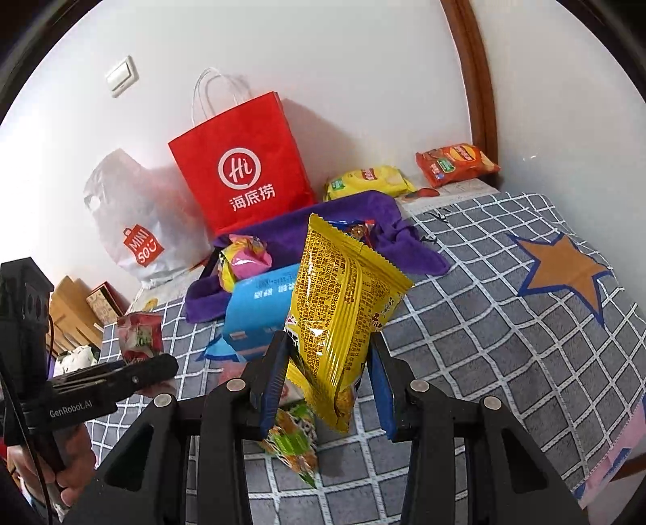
Operator: Need the closer of the surface at (220, 149) and the surface at (231, 317) to the camera. Answer in a sentence.
Robot: Comparing the surface at (220, 149) and the surface at (231, 317), the smaller distance from the camera belongs to the surface at (231, 317).
Operator: Compare the depth of the surface at (279, 73) and the surface at (405, 239). Which is farther? Answer in a sentence.
Robot: Measured from the camera, the farther of the surface at (279, 73) and the surface at (405, 239) is the surface at (279, 73).
Operator: Distance of the surface at (535, 285) from the lens? Answer in a sentence.
Robot: The depth of the surface at (535, 285) is 21.6 centimetres.
Operator: From the camera, how far is the surface at (143, 191)? Answer in a sentence.
Robot: The surface at (143, 191) lies at roughly 37.5 centimetres from the camera.
Operator: What's the depth of the surface at (467, 418) in this frame? Answer in a sentence.
Robot: In camera coordinates, the surface at (467, 418) has a depth of 6.0 centimetres.
